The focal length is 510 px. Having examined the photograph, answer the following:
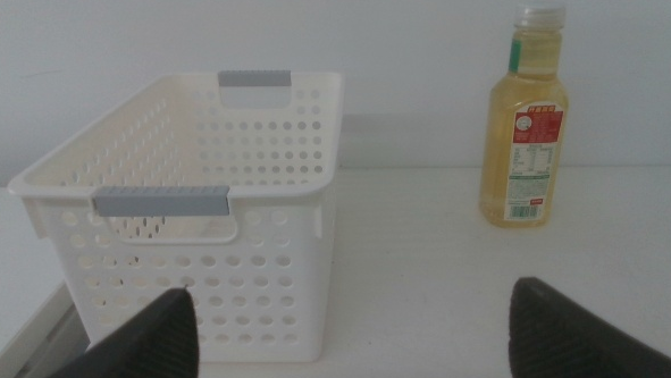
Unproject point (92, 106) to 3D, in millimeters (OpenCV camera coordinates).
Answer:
(-294, -100, 626)

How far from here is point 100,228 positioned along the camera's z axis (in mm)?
300

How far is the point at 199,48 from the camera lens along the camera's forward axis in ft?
1.917

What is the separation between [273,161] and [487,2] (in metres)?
0.287

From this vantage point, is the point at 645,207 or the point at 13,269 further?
the point at 645,207

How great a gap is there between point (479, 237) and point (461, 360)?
16.9 cm

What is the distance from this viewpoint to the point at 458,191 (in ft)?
1.933

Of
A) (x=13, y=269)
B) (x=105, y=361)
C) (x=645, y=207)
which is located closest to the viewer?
(x=105, y=361)

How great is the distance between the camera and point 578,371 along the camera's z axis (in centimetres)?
9.0

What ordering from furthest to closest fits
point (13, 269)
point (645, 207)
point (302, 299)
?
1. point (645, 207)
2. point (13, 269)
3. point (302, 299)

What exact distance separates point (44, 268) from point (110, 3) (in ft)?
0.958

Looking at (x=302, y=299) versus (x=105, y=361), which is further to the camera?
(x=302, y=299)

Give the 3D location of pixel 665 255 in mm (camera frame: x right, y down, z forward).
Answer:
(298, 61, 465)

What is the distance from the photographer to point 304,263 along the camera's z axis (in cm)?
30.4

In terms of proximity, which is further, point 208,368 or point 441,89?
point 441,89

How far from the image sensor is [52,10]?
0.572m

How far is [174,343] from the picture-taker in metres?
0.102

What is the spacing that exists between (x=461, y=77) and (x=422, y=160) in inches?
4.44

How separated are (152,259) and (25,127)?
44.7 centimetres

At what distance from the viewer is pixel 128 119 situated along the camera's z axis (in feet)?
1.437

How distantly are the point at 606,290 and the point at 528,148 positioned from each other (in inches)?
5.27

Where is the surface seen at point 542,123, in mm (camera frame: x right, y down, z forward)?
(178, -57, 445)

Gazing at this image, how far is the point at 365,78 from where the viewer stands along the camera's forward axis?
598 millimetres
